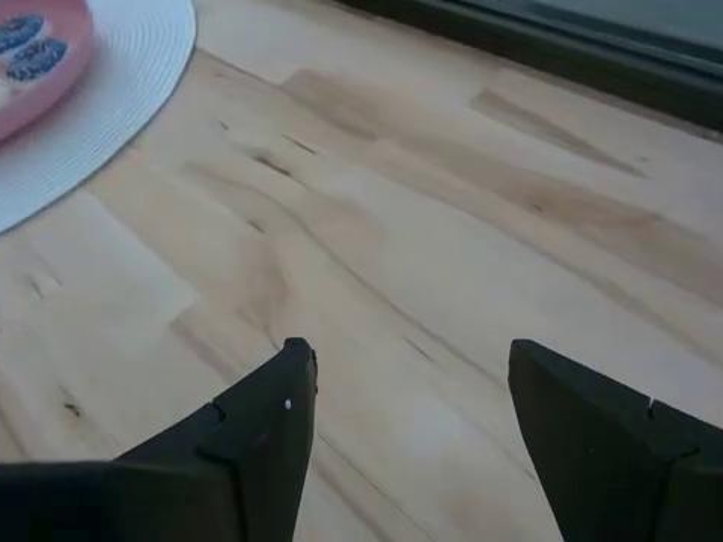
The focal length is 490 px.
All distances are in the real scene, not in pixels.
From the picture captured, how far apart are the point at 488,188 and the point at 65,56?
30.2 cm

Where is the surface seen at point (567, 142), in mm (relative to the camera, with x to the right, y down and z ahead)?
(106, -66, 252)

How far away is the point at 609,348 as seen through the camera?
18.8 cm

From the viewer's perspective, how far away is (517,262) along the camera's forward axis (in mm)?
217

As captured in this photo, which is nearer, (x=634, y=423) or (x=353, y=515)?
(x=634, y=423)

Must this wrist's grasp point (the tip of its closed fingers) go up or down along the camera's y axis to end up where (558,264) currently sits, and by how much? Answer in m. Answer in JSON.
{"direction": "up", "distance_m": 0.023}

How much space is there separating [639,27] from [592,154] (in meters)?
0.106

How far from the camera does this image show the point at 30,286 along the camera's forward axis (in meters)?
0.259

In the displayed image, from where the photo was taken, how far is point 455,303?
8.30 inches

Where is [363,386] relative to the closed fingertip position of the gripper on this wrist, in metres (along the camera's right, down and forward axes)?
(-0.011, 0.026, 0.088)

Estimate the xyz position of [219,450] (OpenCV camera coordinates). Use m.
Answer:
(-0.018, 0.023, 0.061)

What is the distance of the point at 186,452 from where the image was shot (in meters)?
0.061

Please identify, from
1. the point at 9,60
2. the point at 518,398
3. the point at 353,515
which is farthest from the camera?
the point at 9,60

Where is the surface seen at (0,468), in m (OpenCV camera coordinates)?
(-0.027, 0.015, 0.036)

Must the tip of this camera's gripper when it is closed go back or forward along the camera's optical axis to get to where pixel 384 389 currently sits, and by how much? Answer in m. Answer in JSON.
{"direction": "forward", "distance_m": 0.086}

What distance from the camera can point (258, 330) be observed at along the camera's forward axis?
0.722 ft

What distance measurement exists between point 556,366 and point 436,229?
14.9 cm

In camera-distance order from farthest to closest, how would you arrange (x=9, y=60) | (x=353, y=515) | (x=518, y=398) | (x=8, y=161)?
(x=9, y=60), (x=8, y=161), (x=353, y=515), (x=518, y=398)

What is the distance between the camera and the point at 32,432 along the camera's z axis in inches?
8.28

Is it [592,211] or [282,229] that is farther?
[282,229]

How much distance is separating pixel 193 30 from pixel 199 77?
6.1cm

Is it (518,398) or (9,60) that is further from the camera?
(9,60)

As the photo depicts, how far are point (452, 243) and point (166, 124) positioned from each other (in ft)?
0.681

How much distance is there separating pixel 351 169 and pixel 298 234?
0.160 feet

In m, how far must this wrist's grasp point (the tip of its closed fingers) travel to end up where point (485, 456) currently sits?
0.087

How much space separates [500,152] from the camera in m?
0.255

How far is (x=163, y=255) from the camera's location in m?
0.255
